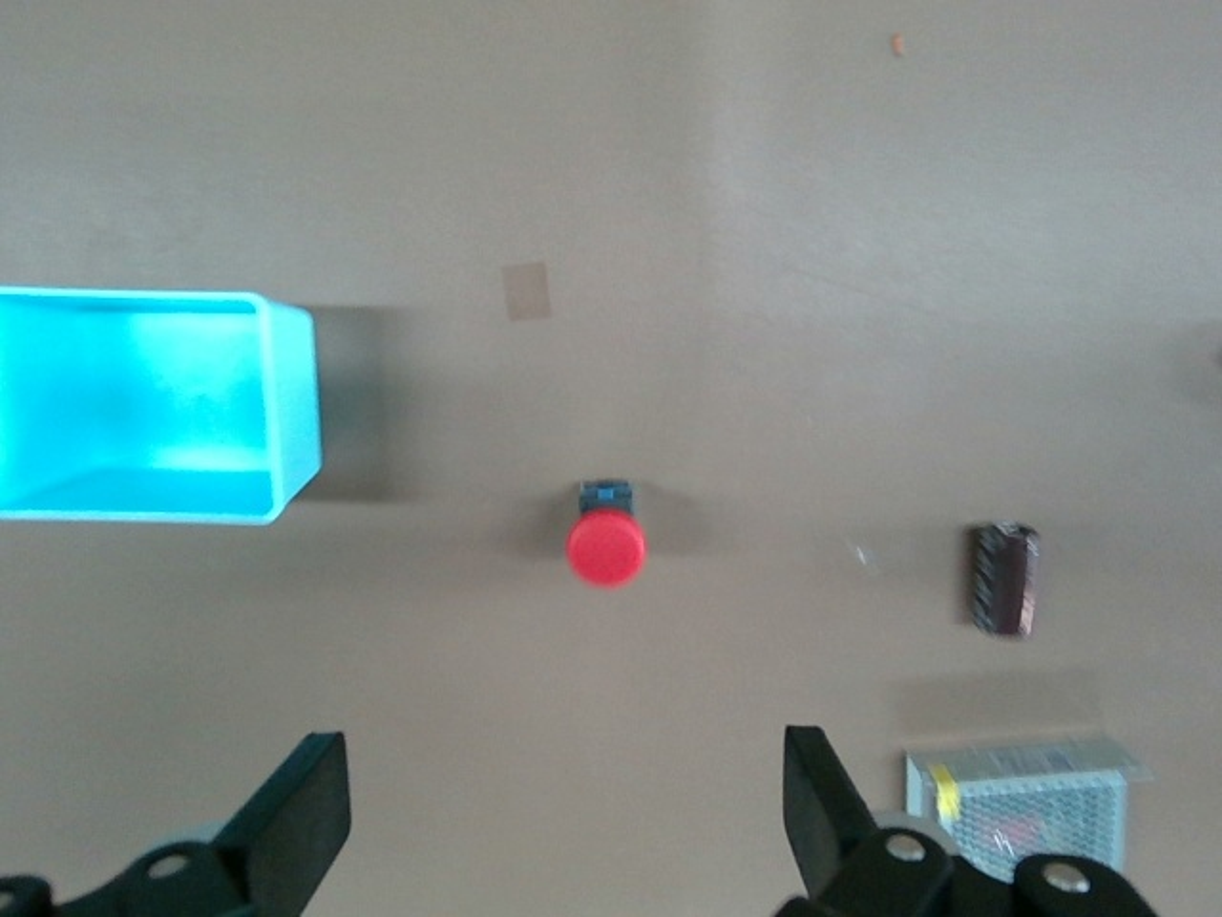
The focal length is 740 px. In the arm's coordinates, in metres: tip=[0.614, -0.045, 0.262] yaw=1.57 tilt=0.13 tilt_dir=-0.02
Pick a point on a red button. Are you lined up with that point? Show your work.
Red button: pixel (604, 539)
Spot straight below the gripper: (599, 482)
Gap right in the picture ≈ 0.004 m
Gap up in the picture ≈ -0.015 m
Picture right, in the arm's axes = (cos(yaw), sin(yaw)) = (cos(1.57), sin(1.57)) = (0.001, 1.000)
Picture up, in the arm's axes = (-sin(yaw), cos(yaw)) = (-1.000, 0.001)
Move = gap right × picture right + gap up × picture up = 0.004 × (0.001, 1.000) + (-0.015) × (-1.000, 0.001) = (0.015, 0.004) m
Target = tip + move = (0.614, -0.045) + (0.015, 0.004) = (0.629, -0.041) m
Length of the move = √(0.015² + 0.004²) = 0.016 m
Lined up (within 0.02 m)? 0.016 < 0.02, so yes
